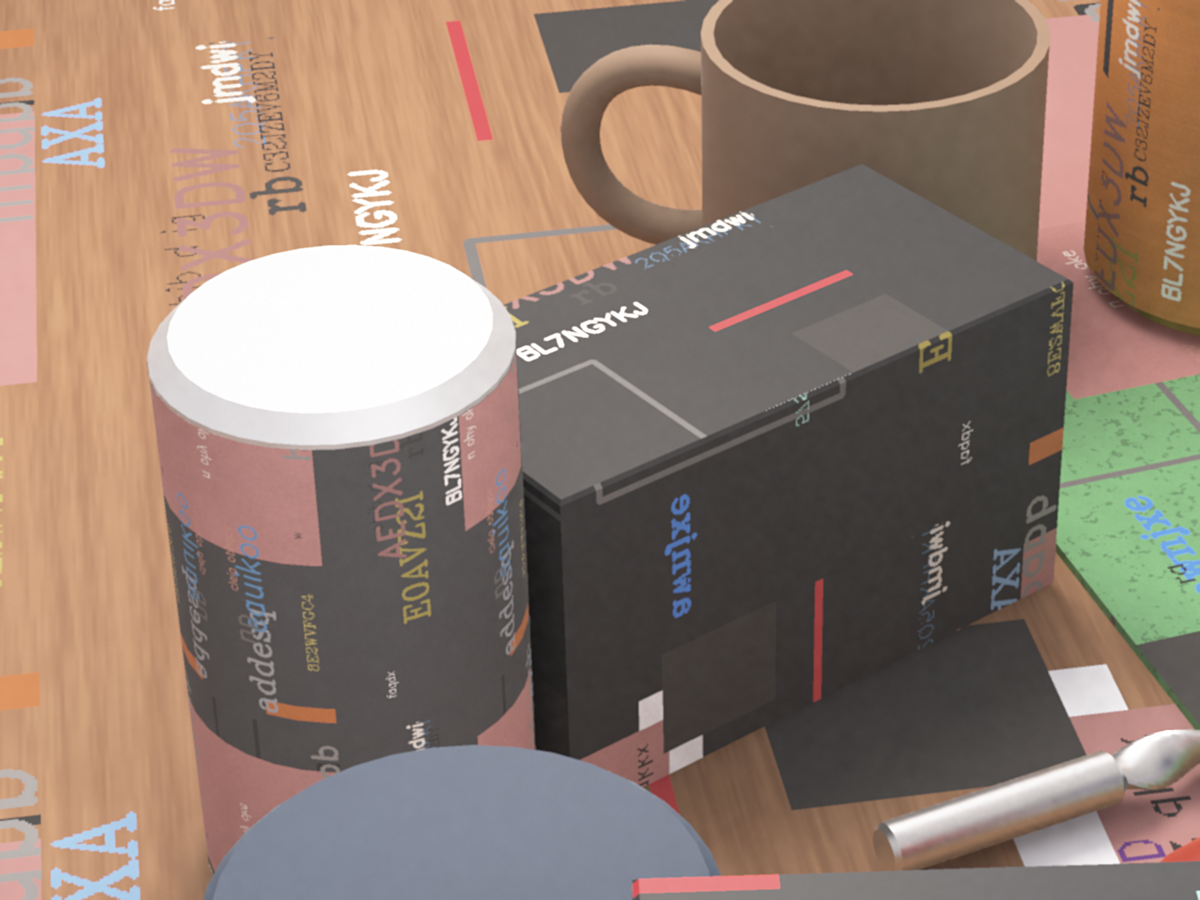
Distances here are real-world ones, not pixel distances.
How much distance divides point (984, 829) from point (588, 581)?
0.092 meters

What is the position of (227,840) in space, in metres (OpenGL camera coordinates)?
(-0.071, -0.075, -0.595)

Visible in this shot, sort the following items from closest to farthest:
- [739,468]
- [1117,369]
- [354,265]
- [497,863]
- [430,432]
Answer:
[497,863]
[430,432]
[354,265]
[739,468]
[1117,369]

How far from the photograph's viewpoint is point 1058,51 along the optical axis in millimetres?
916

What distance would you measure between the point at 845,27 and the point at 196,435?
11.88 inches

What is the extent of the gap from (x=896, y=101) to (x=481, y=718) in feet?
0.922

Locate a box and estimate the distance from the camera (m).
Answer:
[779,464], 0.618 m

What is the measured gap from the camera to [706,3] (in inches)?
37.40

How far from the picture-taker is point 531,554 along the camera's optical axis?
601 mm

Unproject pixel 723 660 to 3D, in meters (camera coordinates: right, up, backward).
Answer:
(0.025, -0.043, -0.634)

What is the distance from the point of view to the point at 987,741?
647mm

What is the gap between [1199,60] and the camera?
730 mm

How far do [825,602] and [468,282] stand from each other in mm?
122

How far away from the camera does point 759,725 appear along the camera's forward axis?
65.1cm

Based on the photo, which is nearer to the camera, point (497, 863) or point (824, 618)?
point (497, 863)

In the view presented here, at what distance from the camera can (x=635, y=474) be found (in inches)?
23.39

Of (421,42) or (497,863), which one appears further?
(421,42)

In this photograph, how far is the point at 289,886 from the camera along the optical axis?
0.430 m
